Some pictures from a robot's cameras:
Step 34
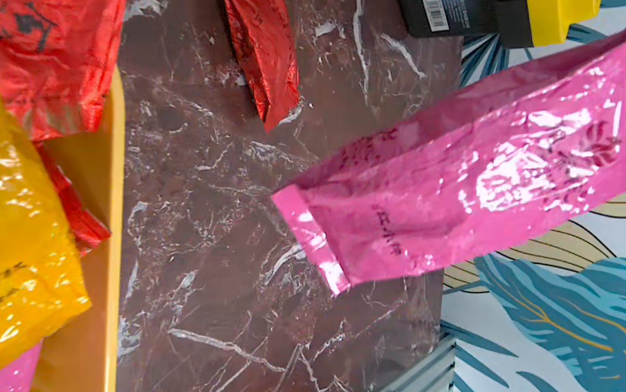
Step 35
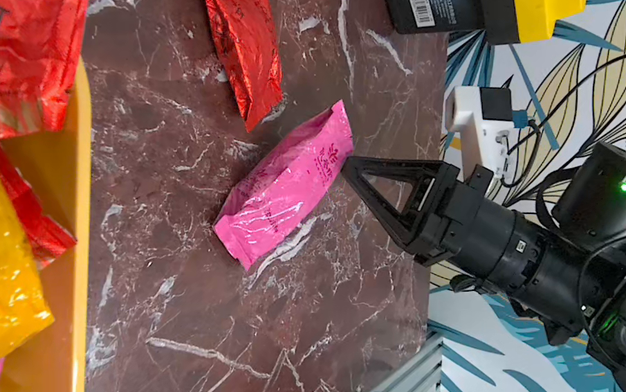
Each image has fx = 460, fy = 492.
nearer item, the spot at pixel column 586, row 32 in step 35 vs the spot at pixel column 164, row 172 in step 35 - The spot at pixel column 164, row 172 in step 35.
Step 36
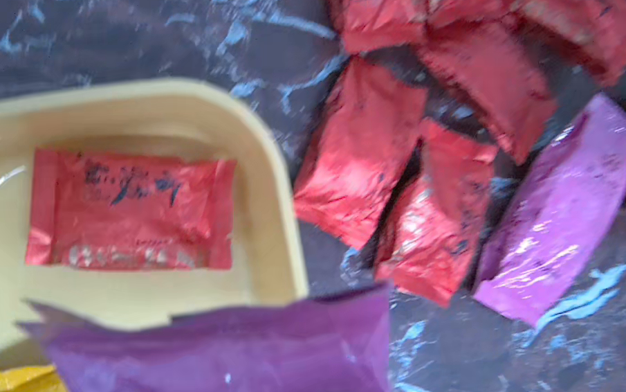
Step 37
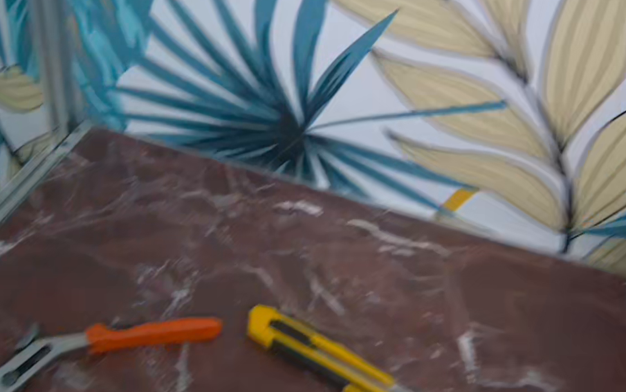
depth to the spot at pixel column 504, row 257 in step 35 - 36.5 centimeters.
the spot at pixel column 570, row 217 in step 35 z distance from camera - 35.6 centimeters.
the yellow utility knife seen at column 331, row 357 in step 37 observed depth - 40.3 centimeters.
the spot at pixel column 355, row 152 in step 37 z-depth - 58.3 centimeters.
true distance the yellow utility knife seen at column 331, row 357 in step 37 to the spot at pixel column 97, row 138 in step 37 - 37.5 centimeters.
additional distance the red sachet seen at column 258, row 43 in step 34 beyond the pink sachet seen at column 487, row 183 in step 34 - 14.1 centimeters.
